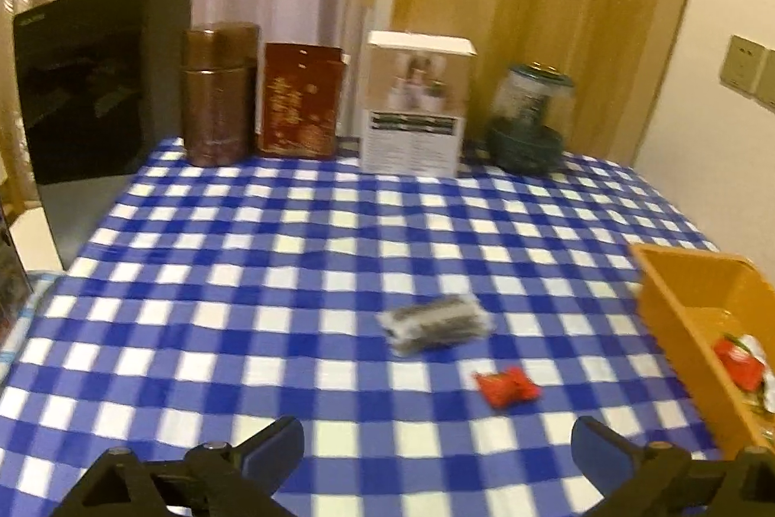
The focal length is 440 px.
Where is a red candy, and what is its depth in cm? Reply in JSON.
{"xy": [508, 389], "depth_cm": 32.0}
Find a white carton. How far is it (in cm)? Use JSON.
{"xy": [418, 102], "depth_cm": 52.2}
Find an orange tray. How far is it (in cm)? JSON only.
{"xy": [663, 288], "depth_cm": 36.6}
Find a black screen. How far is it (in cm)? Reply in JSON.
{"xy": [101, 76], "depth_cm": 53.5}
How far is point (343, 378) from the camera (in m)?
0.324
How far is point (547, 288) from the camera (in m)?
0.448
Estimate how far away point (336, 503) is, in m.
0.248
